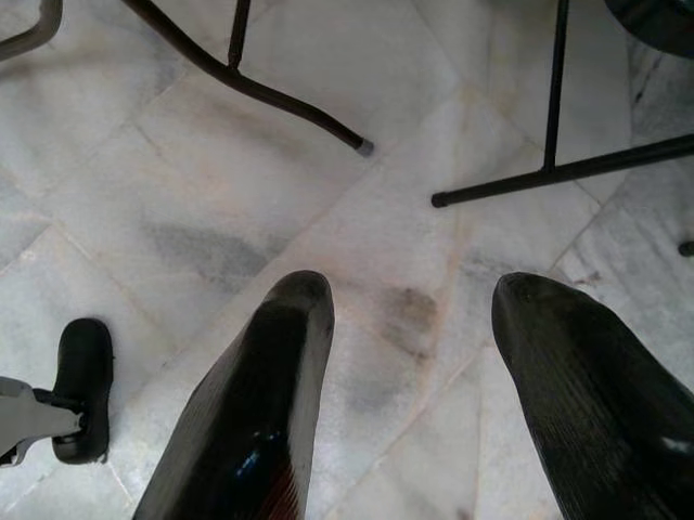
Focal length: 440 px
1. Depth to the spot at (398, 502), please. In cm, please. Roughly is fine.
roughly 64 centimeters
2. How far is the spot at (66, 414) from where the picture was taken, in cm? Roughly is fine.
roughly 53 centimeters
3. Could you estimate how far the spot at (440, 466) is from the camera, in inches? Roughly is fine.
roughly 25 inches
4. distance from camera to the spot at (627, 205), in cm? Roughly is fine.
roughly 74 centimeters
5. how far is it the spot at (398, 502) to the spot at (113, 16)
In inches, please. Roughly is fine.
roughly 35 inches
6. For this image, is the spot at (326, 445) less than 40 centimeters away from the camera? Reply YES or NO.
NO
